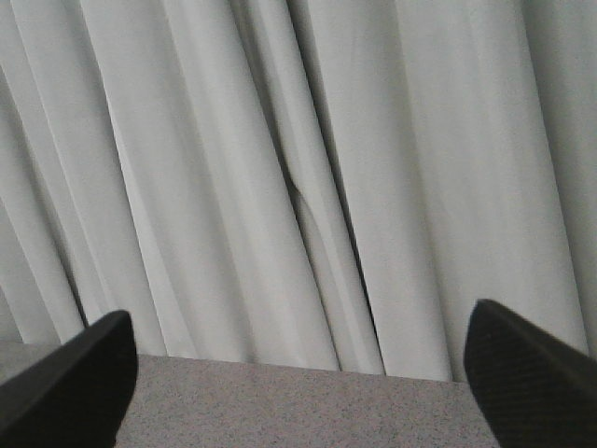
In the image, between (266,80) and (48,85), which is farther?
(48,85)

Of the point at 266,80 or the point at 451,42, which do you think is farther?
the point at 266,80

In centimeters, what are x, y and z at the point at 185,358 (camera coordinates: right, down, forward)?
(-22.2, 27.4, 87.1)

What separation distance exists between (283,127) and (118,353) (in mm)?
570

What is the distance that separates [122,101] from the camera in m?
0.718

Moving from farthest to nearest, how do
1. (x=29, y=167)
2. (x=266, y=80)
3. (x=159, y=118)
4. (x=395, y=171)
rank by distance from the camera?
1. (x=29, y=167)
2. (x=159, y=118)
3. (x=266, y=80)
4. (x=395, y=171)

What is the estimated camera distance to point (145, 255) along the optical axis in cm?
82.3

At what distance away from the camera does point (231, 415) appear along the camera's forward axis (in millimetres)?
669

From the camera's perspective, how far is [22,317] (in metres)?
1.095

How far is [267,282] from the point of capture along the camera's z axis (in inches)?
29.21

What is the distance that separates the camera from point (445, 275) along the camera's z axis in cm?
62.5

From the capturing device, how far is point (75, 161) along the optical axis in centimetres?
80.7

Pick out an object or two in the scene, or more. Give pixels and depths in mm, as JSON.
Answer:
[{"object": "curtain", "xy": [308, 168], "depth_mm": 636}]

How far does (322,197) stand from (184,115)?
26.6cm

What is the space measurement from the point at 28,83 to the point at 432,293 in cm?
77.7

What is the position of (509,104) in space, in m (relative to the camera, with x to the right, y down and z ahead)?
(0.224, -0.119, 0.495)

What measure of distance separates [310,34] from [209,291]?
1.475ft

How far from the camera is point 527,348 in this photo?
90 millimetres
